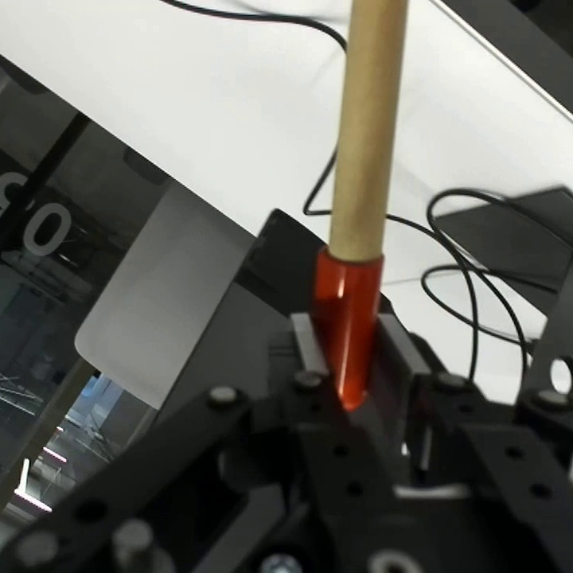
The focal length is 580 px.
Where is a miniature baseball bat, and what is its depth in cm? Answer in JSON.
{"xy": [366, 128], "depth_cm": 15.0}
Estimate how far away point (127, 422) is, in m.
5.168
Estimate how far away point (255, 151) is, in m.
0.798
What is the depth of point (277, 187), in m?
0.857
